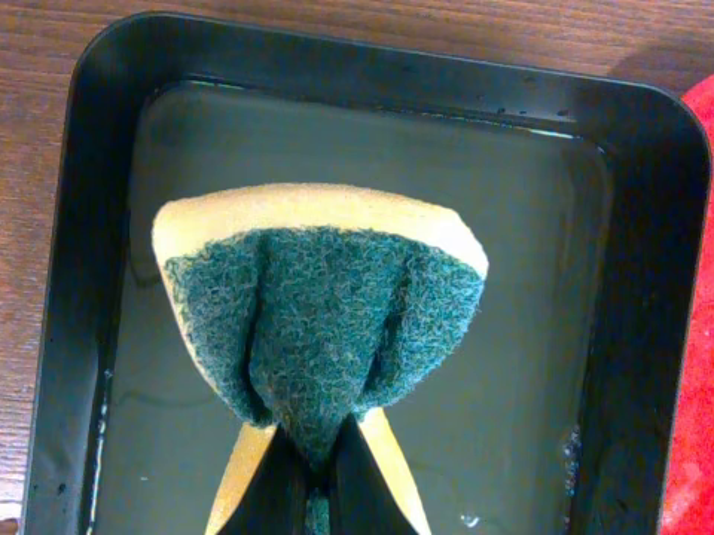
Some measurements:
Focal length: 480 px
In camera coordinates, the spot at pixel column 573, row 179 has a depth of 185 mm.
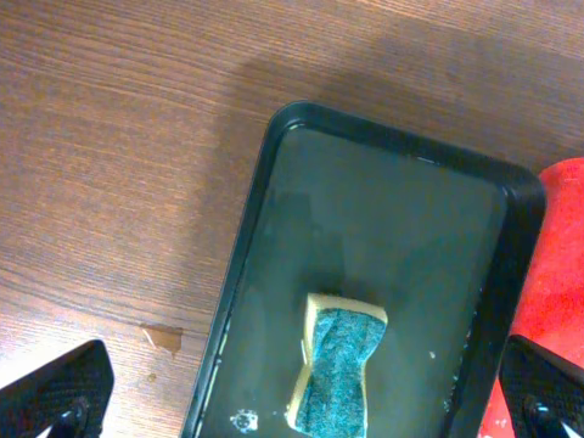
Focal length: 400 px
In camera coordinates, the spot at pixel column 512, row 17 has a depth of 288 mm.
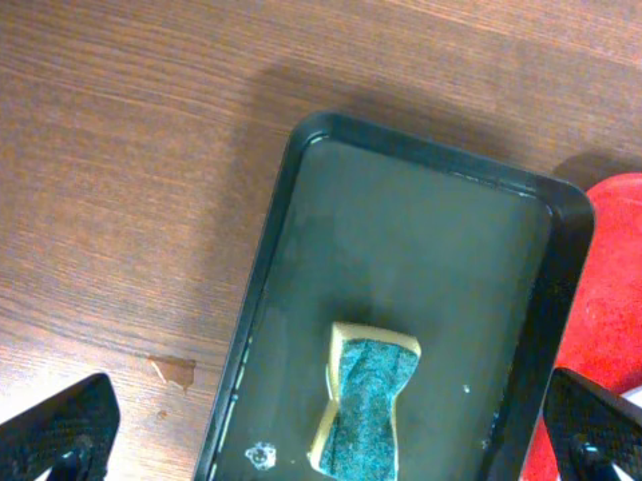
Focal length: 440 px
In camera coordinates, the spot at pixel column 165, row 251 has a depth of 293 mm.
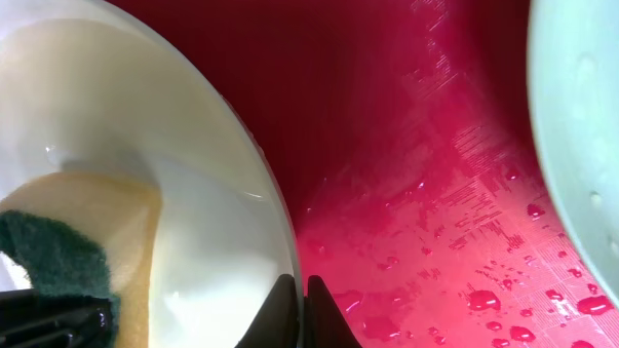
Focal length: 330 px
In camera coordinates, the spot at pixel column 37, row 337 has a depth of 106 mm.
